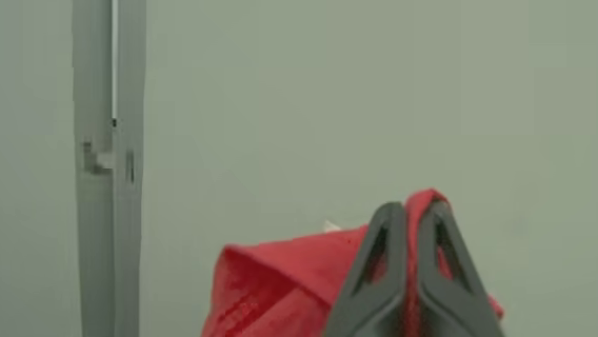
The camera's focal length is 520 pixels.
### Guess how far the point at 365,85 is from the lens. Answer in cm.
59.3 centimeters.

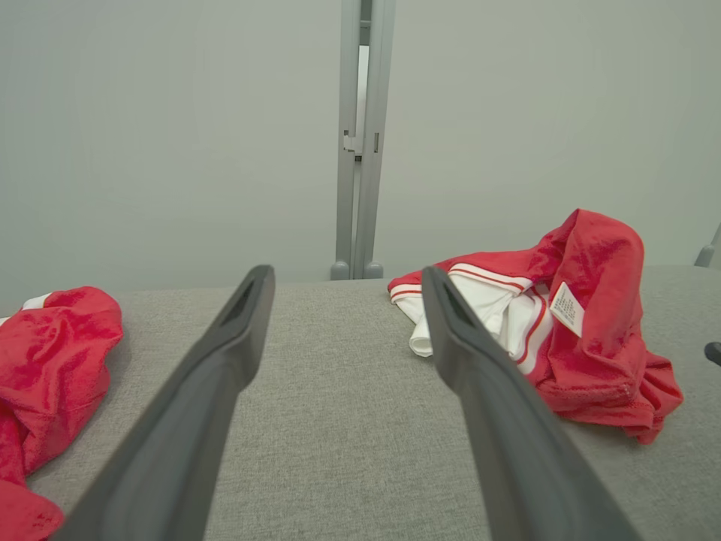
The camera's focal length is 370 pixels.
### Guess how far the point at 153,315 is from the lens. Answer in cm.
34.9 centimeters.

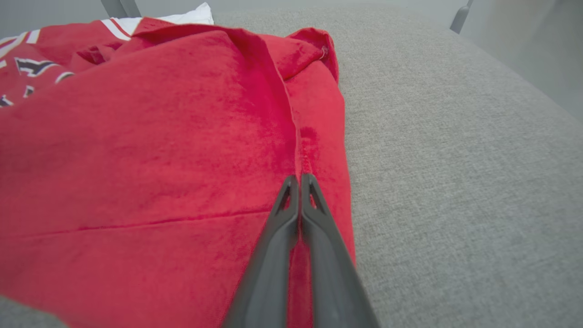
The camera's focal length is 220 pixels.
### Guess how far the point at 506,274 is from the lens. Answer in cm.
9.9 centimeters.

